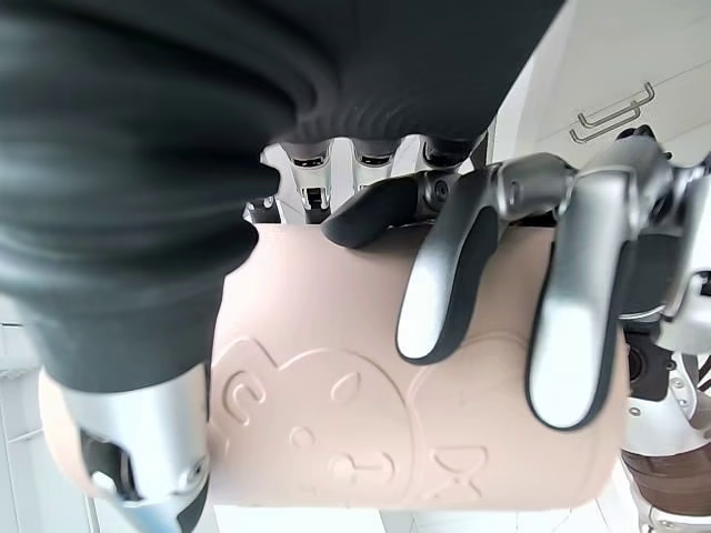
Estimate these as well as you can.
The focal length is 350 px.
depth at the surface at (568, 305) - 85 mm
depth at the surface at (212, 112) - 49 mm
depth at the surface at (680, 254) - 106 mm
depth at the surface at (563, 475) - 108 mm
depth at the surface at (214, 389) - 107 mm
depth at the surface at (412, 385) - 102 mm
